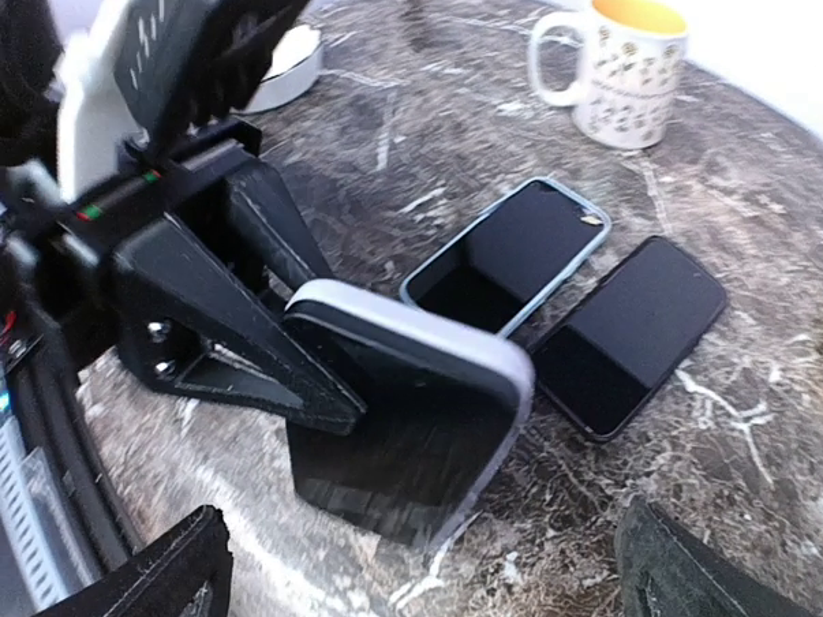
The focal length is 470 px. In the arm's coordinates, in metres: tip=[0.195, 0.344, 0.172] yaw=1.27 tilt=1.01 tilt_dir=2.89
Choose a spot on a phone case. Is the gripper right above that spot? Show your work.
Phone case: pixel (560, 187)
Going straight down, the gripper lands at: (452, 553)
Offset right in the image ≈ 0.091 m
Offset up in the image ≈ 0.249 m
Image right, in the arm's axes = (cos(yaw), sin(yaw)) = (cos(1.27), sin(1.27)) = (0.296, 0.955)
Image up, in the arm's axes = (-sin(yaw), cos(yaw)) = (-0.955, 0.296)
Move = offset right × image right + offset up × image up = 0.091 × (0.296, 0.955) + 0.249 × (-0.955, 0.296) = (-0.211, 0.161) m
Goal = tip + move = (0.195, 0.344) + (-0.211, 0.161) = (-0.016, 0.505) m
Length of the move = √((-0.211)² + 0.161²) = 0.265 m
Lined up (within 0.02 m)? 0.265 ≥ 0.02, so no
